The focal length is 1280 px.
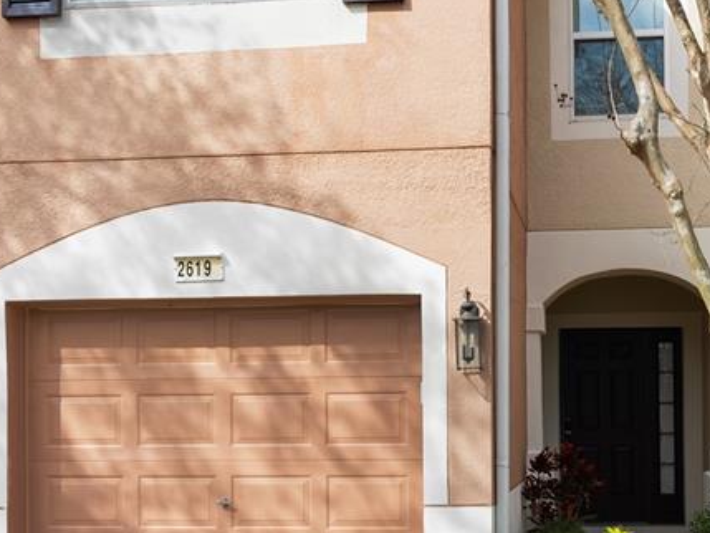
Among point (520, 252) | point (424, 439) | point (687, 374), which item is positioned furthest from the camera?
point (687, 374)

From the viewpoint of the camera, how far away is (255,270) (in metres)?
8.71

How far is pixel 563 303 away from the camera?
46.3 feet

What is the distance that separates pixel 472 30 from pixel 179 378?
10.3 ft

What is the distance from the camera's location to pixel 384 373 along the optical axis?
8733 millimetres

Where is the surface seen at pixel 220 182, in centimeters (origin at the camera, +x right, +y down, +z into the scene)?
(-89, -57, 876)

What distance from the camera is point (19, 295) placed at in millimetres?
9023

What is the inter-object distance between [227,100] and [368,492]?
9.27 feet

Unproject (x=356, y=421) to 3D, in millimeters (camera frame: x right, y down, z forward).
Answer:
(19, 1055, 8744)

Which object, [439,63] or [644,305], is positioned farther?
[644,305]

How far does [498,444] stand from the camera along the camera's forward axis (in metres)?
8.33

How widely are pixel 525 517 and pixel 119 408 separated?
360 cm

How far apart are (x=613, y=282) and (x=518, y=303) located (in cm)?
353

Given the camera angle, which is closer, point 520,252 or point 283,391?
point 283,391

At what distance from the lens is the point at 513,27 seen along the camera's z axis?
1040 centimetres

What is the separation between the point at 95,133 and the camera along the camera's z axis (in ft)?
29.4

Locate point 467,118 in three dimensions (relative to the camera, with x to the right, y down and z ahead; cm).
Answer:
(75, -98, 840)

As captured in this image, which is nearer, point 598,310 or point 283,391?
point 283,391

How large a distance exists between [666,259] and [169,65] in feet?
17.7

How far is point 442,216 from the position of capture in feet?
27.6

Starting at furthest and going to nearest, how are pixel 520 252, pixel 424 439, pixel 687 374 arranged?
1. pixel 687 374
2. pixel 520 252
3. pixel 424 439

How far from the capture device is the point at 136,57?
8910 millimetres

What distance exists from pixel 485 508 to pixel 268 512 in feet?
5.16
